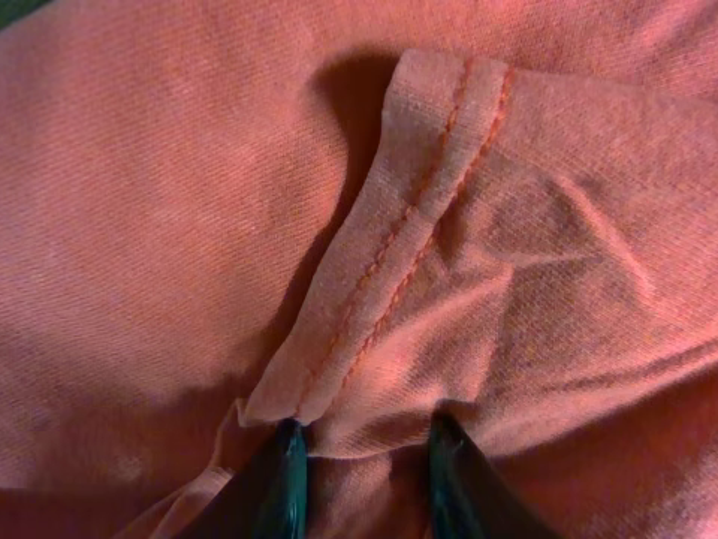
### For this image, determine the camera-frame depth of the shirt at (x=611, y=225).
approximately 3.4in

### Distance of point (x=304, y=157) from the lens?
approximately 3.6in

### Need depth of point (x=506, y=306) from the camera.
approximately 3.5in

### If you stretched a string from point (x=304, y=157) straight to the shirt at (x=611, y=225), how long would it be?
approximately 2.2in

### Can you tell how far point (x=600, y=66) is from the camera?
approximately 3.4in

